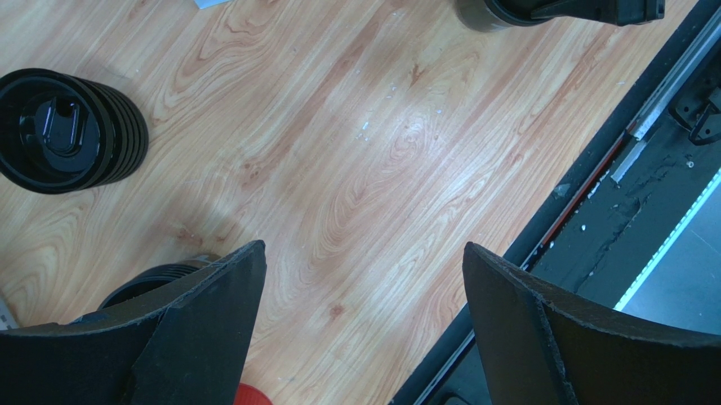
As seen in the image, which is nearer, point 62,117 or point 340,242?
point 62,117

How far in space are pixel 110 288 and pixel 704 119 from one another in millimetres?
666

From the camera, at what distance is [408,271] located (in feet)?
1.316

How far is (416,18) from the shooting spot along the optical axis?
1.222ft

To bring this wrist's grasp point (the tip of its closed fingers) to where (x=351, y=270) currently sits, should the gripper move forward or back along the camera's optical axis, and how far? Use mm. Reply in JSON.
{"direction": "forward", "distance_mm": 243}

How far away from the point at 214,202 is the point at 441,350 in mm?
301

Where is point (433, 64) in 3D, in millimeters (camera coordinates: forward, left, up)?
(380, -71, 147)

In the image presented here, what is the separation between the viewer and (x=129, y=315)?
7.3 centimetres

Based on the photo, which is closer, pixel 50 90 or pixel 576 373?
pixel 576 373

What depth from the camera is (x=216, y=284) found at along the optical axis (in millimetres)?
98

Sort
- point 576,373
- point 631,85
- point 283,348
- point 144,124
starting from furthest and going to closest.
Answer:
1. point 631,85
2. point 283,348
3. point 144,124
4. point 576,373

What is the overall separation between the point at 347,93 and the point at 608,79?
0.298 m

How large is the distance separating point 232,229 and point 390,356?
0.222 metres

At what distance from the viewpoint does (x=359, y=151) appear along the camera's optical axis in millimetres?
379

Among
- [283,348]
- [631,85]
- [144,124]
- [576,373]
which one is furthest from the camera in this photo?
[631,85]

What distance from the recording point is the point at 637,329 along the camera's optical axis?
0.066 metres

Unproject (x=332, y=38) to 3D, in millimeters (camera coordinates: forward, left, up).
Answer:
(363, 33, 167)

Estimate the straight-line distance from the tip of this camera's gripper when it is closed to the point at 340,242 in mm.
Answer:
239

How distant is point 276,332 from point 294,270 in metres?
0.070

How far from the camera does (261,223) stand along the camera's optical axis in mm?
372

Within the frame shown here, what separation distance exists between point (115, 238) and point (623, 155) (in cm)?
55.7

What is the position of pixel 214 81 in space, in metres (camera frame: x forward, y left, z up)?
(0.351, 0.146, 0.120)

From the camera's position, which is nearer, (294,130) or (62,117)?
(62,117)

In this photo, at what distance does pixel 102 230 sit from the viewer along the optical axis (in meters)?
0.351

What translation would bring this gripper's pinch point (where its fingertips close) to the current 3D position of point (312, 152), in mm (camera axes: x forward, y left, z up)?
(223, 53, 74)

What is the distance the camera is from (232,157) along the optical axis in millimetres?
361

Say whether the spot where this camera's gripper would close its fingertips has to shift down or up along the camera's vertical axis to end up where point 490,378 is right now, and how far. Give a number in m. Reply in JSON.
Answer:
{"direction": "down", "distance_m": 0.036}
